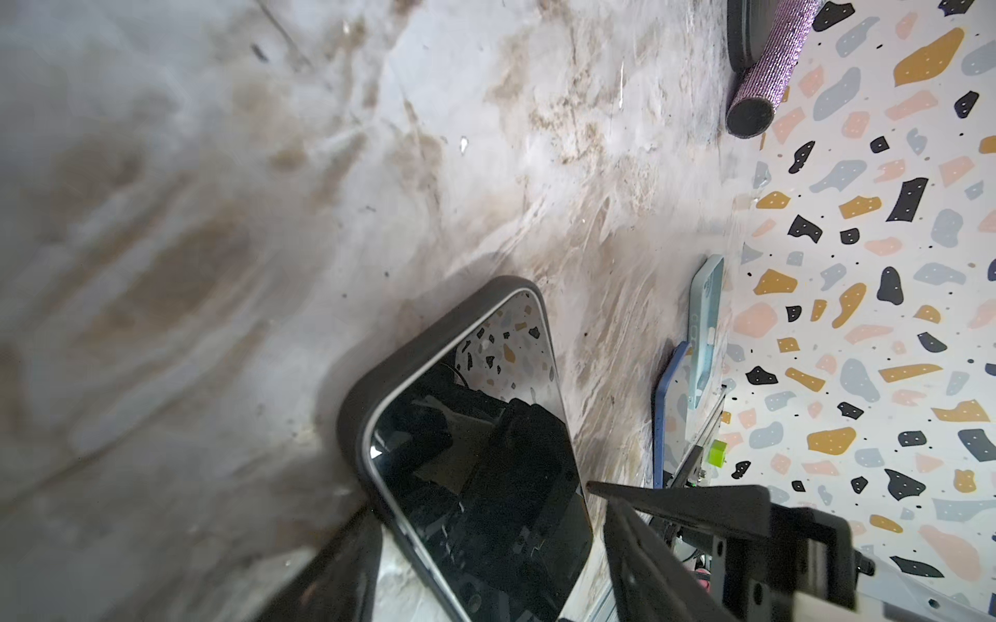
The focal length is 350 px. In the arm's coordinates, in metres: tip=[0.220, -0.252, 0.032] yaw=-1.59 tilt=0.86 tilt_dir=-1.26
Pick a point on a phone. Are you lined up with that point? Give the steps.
Phone: pixel (454, 439)
Where the gripper would land if it went straight down: (454, 506)
Gap right in the image: about 0.002 m
Gap up in the image: about 0.019 m
Image right, in the arm's axes = (cos(yaw), sin(yaw)) = (cos(-1.59), sin(-1.59)) = (-0.019, -1.000)
Image up, in the arm's axes = (-sin(yaw), cos(yaw)) = (1.000, -0.019)
Move = gap right * image right + gap up * image up = 0.002 * (-0.019, -1.000) + 0.019 * (1.000, -0.019) = (0.019, -0.002) m
New position = tip + move = (0.220, -0.252) + (0.019, -0.002) = (0.239, -0.254) m
Distance to move = sqrt(0.019^2 + (-0.002)^2) = 0.019 m
Lined up (within 0.02 m)? 0.019 < 0.02, so yes
